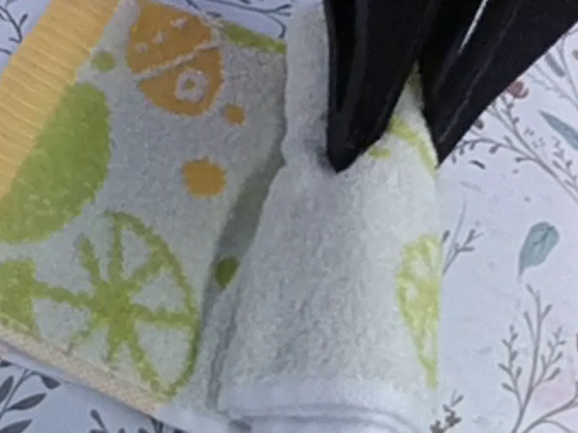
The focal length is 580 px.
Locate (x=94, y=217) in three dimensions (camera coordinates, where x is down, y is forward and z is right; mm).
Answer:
(0, 145, -50)

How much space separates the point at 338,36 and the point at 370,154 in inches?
1.36

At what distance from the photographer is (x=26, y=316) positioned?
0.419 ft

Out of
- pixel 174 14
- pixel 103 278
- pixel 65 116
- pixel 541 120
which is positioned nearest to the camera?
pixel 103 278

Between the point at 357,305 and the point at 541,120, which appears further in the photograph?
the point at 541,120

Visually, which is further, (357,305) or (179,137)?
(179,137)

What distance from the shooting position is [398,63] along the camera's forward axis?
124 millimetres

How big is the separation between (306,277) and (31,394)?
7.4 centimetres

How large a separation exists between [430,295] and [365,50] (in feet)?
0.177

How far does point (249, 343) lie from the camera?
0.120 metres

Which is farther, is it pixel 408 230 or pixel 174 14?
pixel 174 14

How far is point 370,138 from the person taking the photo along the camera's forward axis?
0.448 ft

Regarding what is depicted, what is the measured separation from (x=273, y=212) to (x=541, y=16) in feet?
0.255

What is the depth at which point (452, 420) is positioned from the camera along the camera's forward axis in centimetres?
14.4

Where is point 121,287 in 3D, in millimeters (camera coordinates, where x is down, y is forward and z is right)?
(17, 137, -41)

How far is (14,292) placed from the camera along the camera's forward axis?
0.130 m

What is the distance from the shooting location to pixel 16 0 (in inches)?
8.24

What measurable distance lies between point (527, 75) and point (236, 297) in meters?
0.164

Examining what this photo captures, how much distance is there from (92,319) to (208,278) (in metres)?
0.030

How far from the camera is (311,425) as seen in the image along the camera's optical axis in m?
0.111

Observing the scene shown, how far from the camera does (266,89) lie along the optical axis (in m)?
0.175

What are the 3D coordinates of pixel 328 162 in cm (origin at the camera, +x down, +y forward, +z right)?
(-1.3, 14.4, 1.0)

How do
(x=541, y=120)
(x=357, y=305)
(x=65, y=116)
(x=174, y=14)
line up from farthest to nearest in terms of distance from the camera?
(x=541, y=120)
(x=174, y=14)
(x=65, y=116)
(x=357, y=305)
